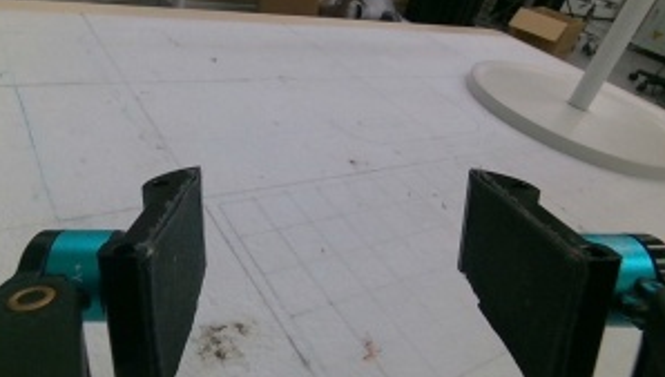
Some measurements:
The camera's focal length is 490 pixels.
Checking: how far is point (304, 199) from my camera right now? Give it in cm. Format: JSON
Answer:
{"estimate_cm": 26}
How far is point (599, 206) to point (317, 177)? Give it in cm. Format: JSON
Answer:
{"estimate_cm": 20}
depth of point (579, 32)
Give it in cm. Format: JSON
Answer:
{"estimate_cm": 309}
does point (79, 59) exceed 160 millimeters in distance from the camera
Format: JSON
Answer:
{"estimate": true}
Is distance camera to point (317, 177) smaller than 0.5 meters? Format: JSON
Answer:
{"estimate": true}
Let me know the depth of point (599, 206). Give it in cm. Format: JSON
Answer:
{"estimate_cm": 35}
